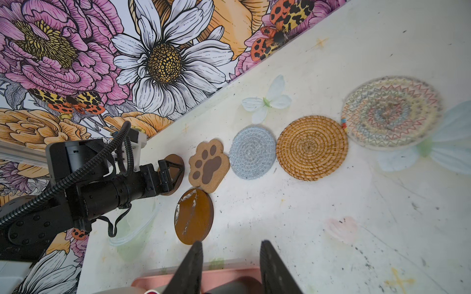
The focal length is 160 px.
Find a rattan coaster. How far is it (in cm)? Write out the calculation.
Location: (313, 141)
Opposite edges: (299, 118), (325, 176)
Span in the image = sqrt((325 - 299)^2 + (176 - 118)^2) = 64 px
True span: about 10.4 cm
Depth = focal length * true span / span in the image = 160 * 10.4 / 64 = 26.0 cm
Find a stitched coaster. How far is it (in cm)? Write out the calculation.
Location: (252, 153)
Opposite edges: (252, 126), (252, 179)
Span in the image = 179 - 126 = 53 px
True span: about 10.6 cm
Depth = focal length * true span / span in the image = 160 * 10.6 / 53 = 32.0 cm
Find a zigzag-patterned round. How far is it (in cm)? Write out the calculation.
Location: (393, 109)
Opposite edges: (390, 76), (393, 149)
Span in the image = sqrt((393 - 390)^2 + (149 - 76)^2) = 73 px
True span: about 10.7 cm
Depth = focal length * true span / span in the image = 160 * 10.7 / 73 = 23.5 cm
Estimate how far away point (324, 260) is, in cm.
22.2
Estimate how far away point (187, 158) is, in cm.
44.7
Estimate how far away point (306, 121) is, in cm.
28.9
